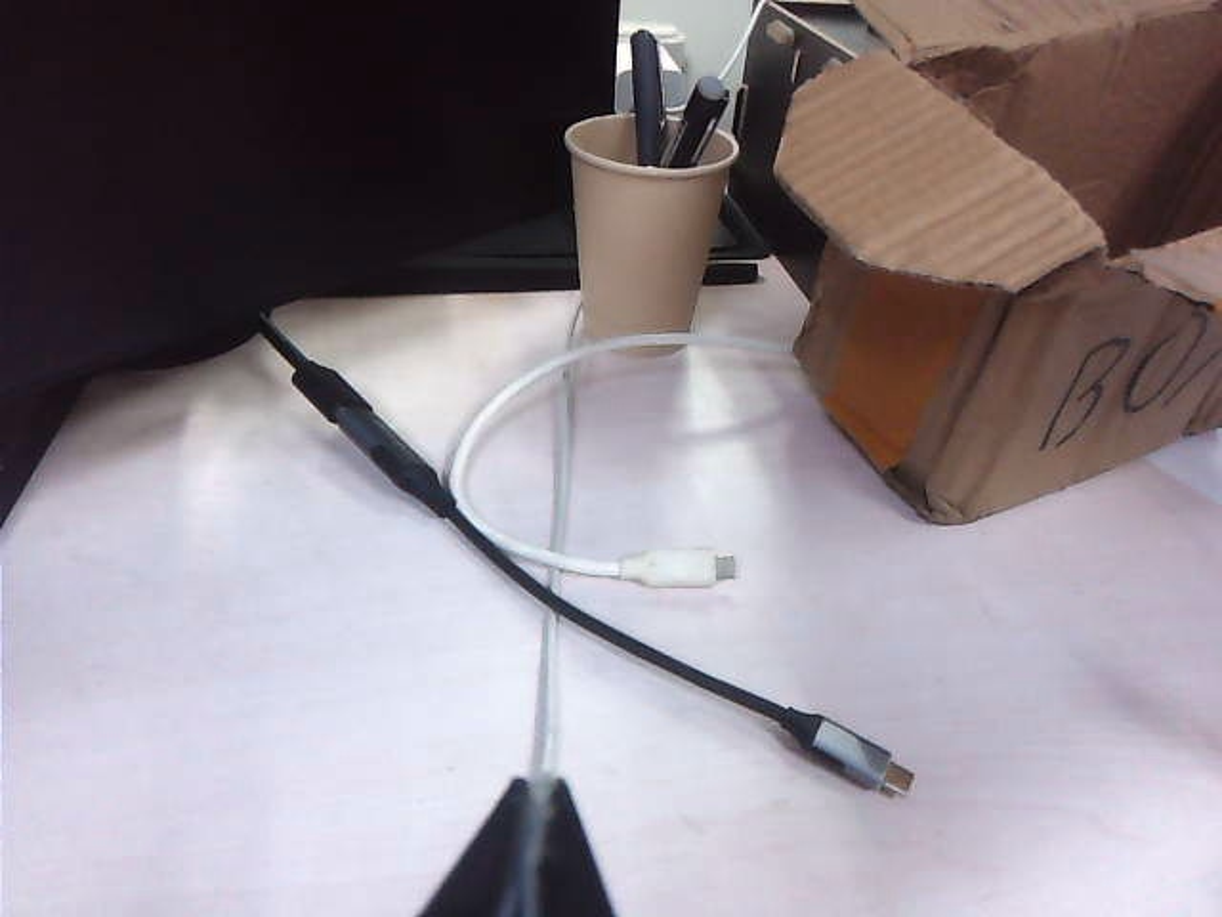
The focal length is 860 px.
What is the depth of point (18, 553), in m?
0.285
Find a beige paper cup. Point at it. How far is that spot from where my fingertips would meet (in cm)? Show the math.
Where the fingertips would meet: at (542, 808), depth ≈ 9.5 cm
Beige paper cup: at (646, 218), depth ≈ 36.0 cm
Forward = object depth - fingertip depth = 36.0 - 9.5 = 26.5 cm
Right of the fingertips ≈ 1.7 cm
Down from the fingertips ≈ -13.8 cm
Straight-line distance = sqrt(forward^2 + right^2 + down^2) = sqrt(26.5^2 + 1.7^2 + (-13.8)^2) = 29.9 cm
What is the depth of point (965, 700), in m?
0.267
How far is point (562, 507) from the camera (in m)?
0.324
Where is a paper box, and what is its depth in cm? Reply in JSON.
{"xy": [1007, 176], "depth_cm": 24.1}
